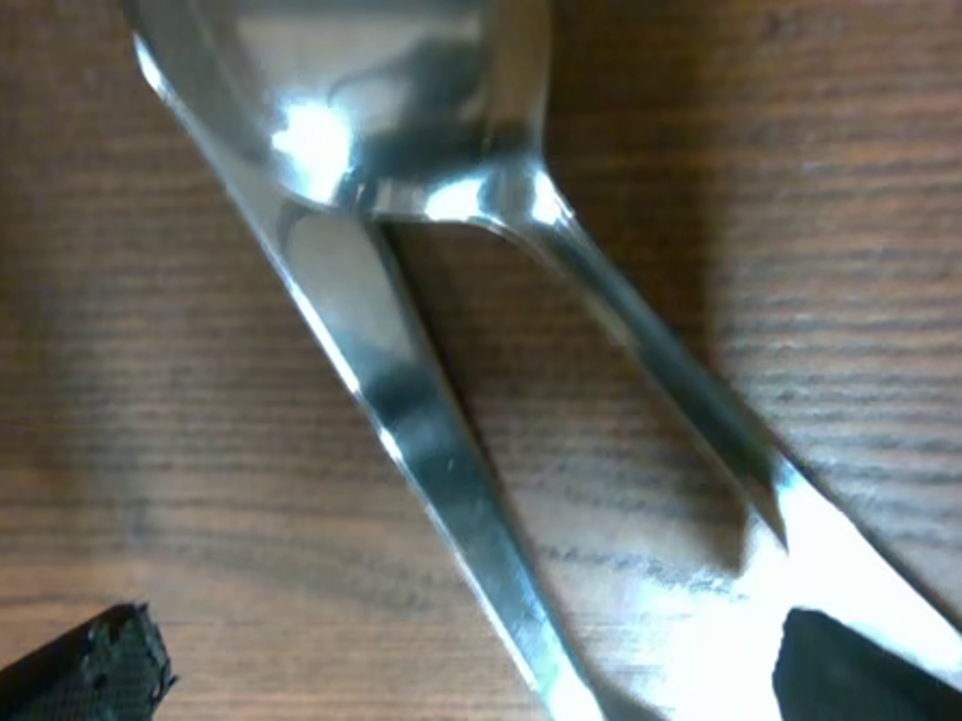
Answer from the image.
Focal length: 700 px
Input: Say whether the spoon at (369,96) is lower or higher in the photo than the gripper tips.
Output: higher
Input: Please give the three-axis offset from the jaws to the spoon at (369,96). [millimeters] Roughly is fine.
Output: left 11 mm; up 68 mm; forward 21 mm
